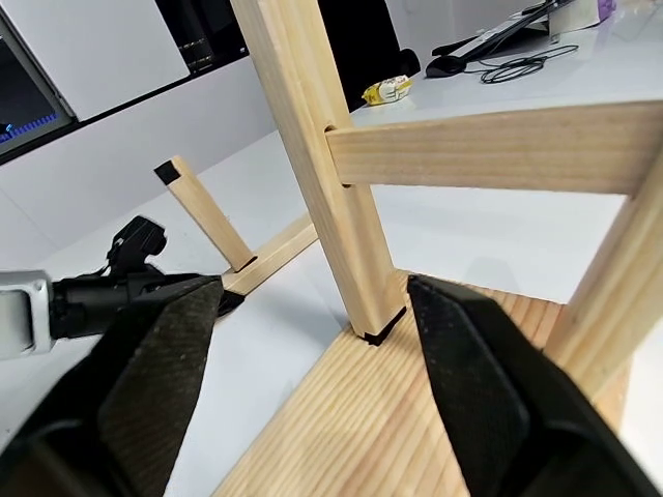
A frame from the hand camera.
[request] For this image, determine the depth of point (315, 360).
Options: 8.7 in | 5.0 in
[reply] 8.7 in
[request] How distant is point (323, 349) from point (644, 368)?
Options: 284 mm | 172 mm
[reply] 172 mm
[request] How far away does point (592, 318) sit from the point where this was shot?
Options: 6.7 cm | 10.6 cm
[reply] 10.6 cm
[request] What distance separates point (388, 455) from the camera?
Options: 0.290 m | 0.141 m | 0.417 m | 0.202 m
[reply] 0.141 m
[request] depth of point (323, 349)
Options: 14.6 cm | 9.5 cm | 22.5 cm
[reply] 22.5 cm
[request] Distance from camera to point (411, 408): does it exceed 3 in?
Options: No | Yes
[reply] Yes
